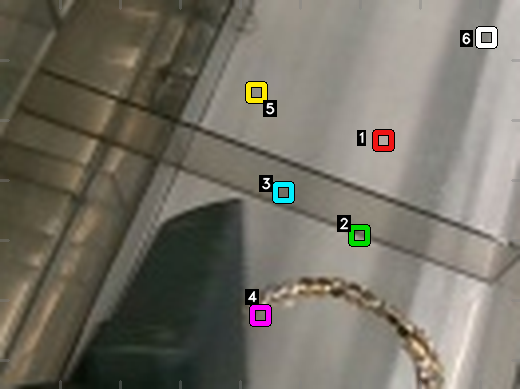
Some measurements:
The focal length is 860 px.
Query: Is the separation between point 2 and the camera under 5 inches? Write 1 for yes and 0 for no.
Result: 0
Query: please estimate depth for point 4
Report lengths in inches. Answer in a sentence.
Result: Point 4 sits about 7.4 inches away.
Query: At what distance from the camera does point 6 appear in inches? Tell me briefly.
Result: 8.6 inches, roughly.
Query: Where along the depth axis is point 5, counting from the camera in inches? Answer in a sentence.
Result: Point 5 sits about 8.3 inches away.
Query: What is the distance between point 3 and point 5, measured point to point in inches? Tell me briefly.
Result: 1.1 inches
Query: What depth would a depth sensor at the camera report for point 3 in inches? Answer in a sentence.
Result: I'd say 7.9 inches.
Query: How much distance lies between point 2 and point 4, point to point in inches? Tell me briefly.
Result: Estimated: 1.2 inches.
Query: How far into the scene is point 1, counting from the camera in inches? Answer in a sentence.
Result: The depth is 8.2 inches.
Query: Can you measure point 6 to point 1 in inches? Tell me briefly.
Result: roughly 1.6 inches
